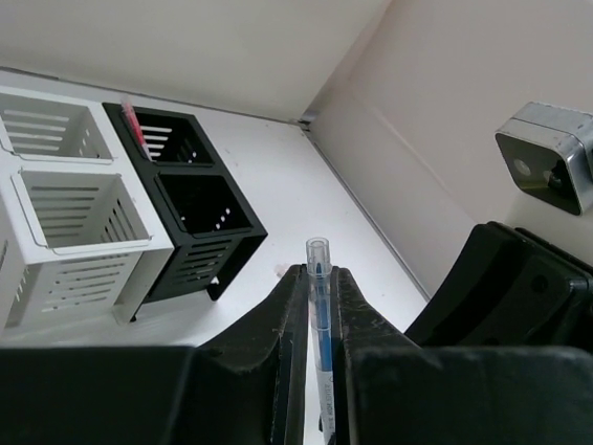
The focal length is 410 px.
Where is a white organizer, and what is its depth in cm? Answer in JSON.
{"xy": [115, 254], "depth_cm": 31.1}
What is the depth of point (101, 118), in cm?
39.6
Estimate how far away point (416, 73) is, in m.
0.860
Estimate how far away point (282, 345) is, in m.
0.079
